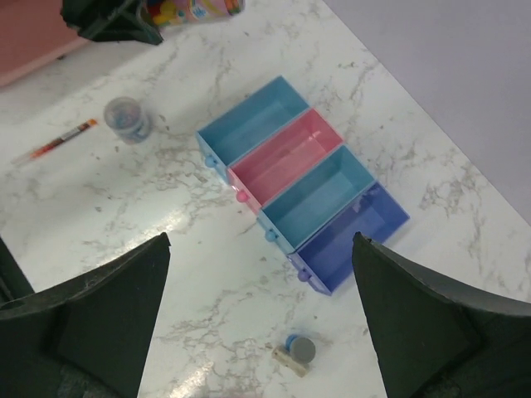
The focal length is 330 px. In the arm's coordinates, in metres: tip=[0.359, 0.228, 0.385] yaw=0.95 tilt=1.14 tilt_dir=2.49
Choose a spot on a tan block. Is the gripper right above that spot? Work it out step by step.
Tan block: at (286, 361)
Where the gripper would land: (244, 278)
Gap right in the picture ≈ 0.062 m
Gap up in the picture ≈ -0.117 m
Picture right, in the arm's axes = (cos(yaw), sin(yaw)) = (cos(0.95), sin(0.95)) = (0.582, 0.813)
Picture up, in the arm's axes = (-sin(yaw), cos(yaw)) = (-0.813, 0.582)
Move = gap right × picture right + gap up × picture up = 0.062 × (0.582, 0.813) + (-0.117) × (-0.813, 0.582) = (0.131, -0.018) m
Goal = tip + move = (0.359, 0.228) + (0.131, -0.018) = (0.490, 0.210) m
Distance to move = √(0.131² + (-0.018)²) = 0.132 m
Lined up (within 0.02 m)? 0.132 ≥ 0.02, so no
